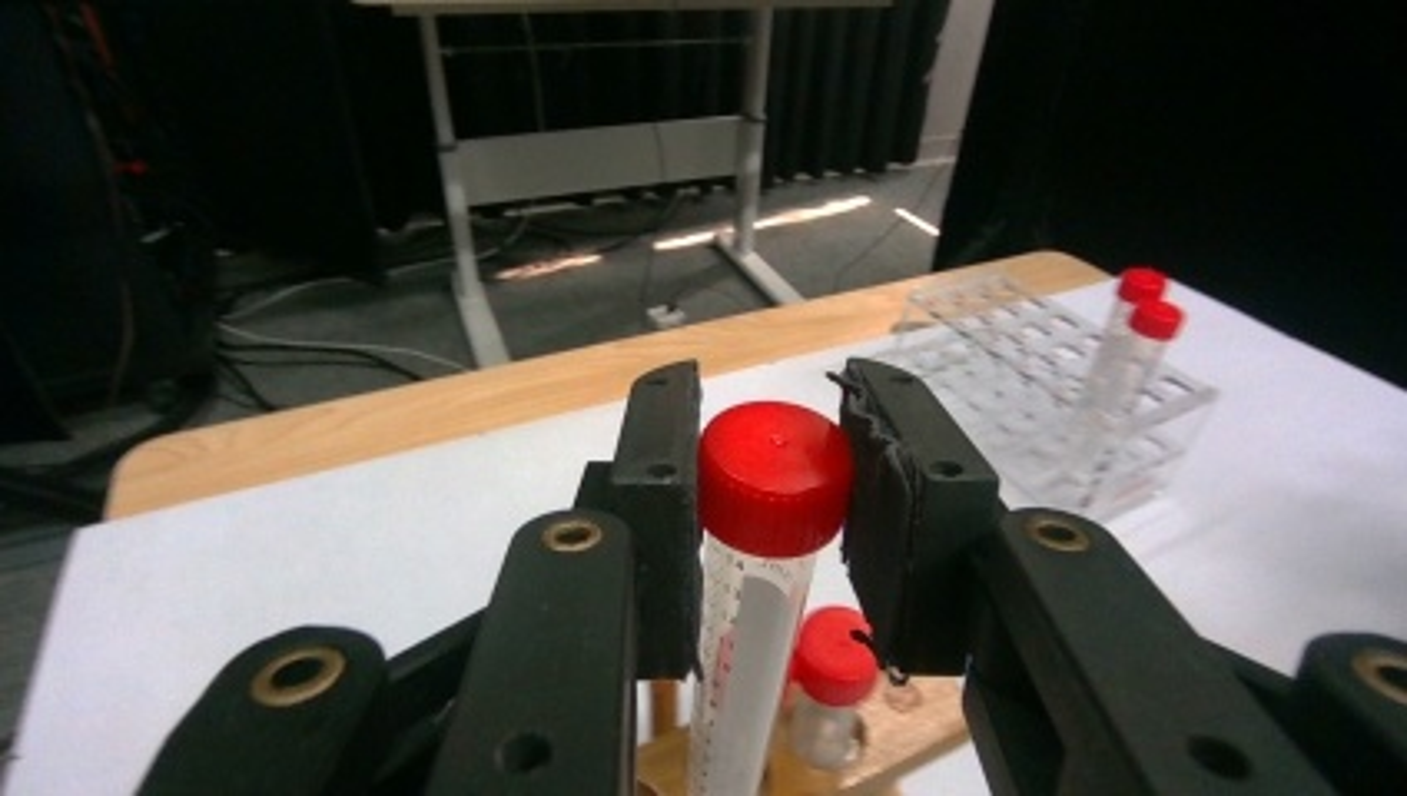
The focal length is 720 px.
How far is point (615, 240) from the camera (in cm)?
209.6
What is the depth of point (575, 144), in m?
1.68
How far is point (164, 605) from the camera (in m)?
0.32
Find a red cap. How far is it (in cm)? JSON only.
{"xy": [774, 452], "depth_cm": 8.8}
